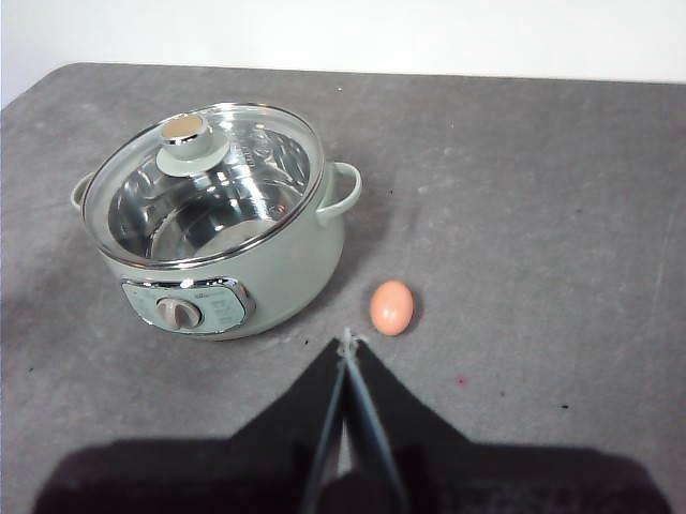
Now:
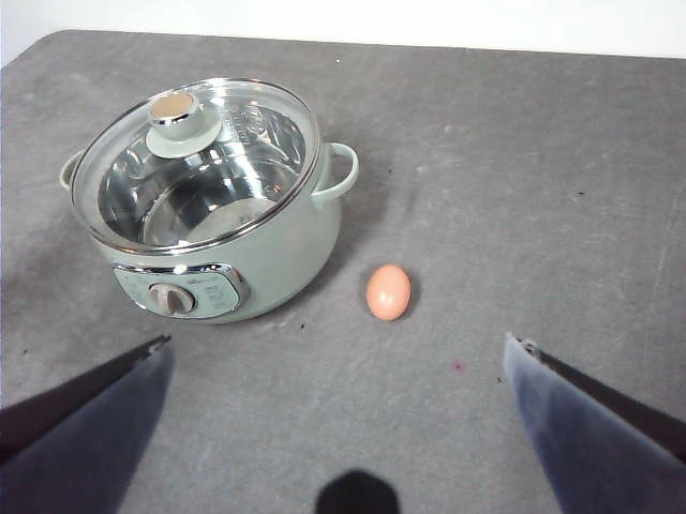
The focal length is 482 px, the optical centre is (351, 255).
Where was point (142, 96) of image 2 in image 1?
[152, 121]
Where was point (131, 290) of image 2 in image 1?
[139, 306]
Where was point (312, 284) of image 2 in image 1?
[316, 301]
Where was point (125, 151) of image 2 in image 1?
[137, 171]
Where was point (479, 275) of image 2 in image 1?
[481, 291]
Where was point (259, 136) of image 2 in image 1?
[265, 159]
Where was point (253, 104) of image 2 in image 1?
[260, 127]
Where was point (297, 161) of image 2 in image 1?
[301, 182]
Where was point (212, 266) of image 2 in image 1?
[219, 280]
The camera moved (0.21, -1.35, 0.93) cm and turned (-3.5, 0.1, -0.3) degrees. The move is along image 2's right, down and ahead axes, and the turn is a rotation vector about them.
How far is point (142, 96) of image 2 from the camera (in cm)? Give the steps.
In image 1: (152, 121)
Lens distortion: small
Without the rotation = (152, 121) rotated by (3.5, -0.1, 0.3) degrees = (148, 88)
Shift in y = 88 - 96 = -8 px, too small to triangulate
Depth: about 77.4 cm
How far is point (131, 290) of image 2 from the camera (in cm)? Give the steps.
In image 1: (139, 306)
Lens distortion: small
Without the rotation = (139, 306) rotated by (3.5, -0.1, 0.3) degrees = (139, 275)
Shift in y = 275 - 290 = -15 px
Pixels from centre = 275 - 255 = 20 px
Depth = (focal length * move down - pixels from centre * move ahead) / shift = (482 * (-1.35) - 20 * 0.93) / (-15) = (-650.7 - 18.6) / (-15) = -669.3 / (-15) = 44.6 cm
